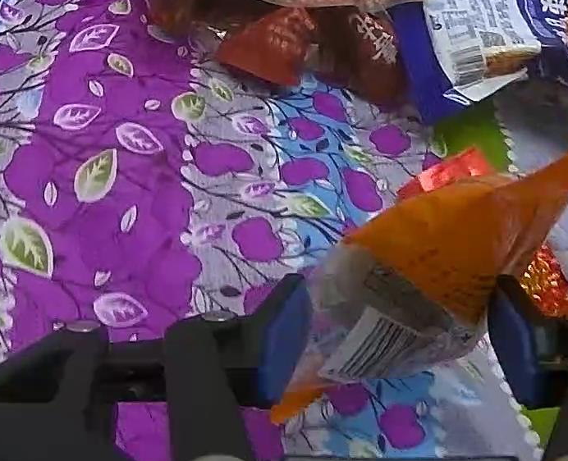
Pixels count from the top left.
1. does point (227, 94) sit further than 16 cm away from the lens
Yes
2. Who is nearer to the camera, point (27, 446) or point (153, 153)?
Point (27, 446)
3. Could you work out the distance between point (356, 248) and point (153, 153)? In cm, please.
16.5 cm
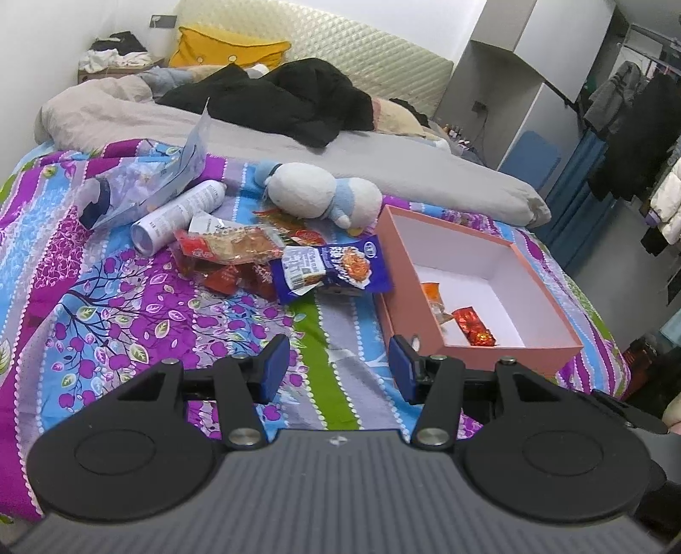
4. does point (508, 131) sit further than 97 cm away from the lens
Yes
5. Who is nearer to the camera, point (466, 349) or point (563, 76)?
Point (466, 349)
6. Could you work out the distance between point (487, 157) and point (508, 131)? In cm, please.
27.0 cm
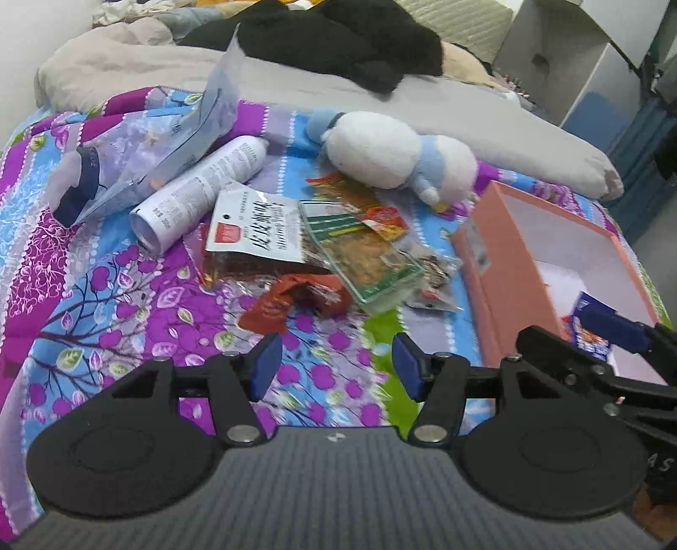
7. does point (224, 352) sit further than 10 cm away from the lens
Yes
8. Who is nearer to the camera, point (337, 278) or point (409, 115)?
Point (337, 278)
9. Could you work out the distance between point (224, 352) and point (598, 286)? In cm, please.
63.8 cm
